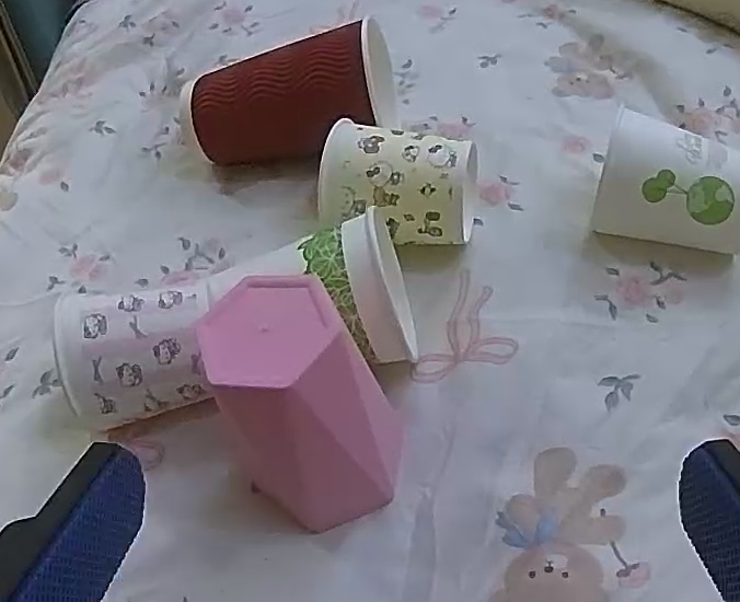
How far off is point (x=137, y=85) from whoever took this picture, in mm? About 526 millimetres
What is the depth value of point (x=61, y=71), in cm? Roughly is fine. About 54 centimetres
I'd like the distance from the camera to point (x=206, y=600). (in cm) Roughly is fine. About 25 centimetres
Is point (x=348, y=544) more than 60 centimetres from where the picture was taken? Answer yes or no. No
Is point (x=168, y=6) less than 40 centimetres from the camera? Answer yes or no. No
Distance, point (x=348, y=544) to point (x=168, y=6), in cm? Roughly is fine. About 55 centimetres
